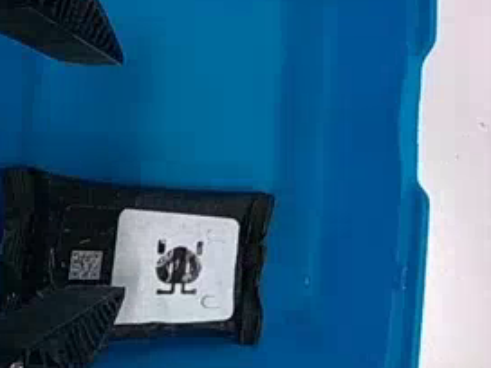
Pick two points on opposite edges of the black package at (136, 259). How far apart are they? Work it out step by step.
Actual size ≈ 13.1 cm
Opposite edges: (2, 245), (260, 273)
Size in the image = √((260 − 2)² + (273 − 245)²) = 260 px
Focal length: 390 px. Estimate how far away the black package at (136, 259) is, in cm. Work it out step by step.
Distance = focal length × actual size ÷ size in the image = 390 × 13.1 ÷ 260 = 19.6 cm
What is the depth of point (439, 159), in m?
0.328
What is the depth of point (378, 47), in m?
0.241
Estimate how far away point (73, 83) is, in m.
0.212
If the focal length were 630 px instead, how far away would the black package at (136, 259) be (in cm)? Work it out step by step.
Distance = focal length × actual size ÷ size in the image = 630 × 13.1 ÷ 260 = 31.7 cm
